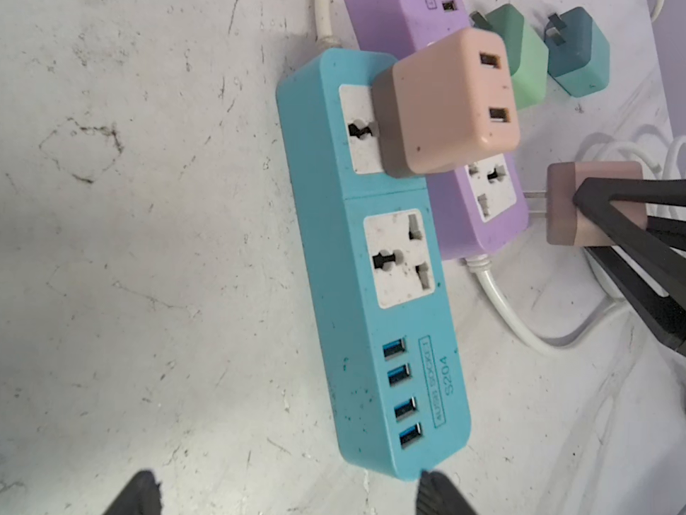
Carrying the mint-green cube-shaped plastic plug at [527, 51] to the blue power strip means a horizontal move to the left in the frame.
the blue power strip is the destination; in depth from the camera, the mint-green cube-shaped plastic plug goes closer
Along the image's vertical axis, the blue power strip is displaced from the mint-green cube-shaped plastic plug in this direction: down.
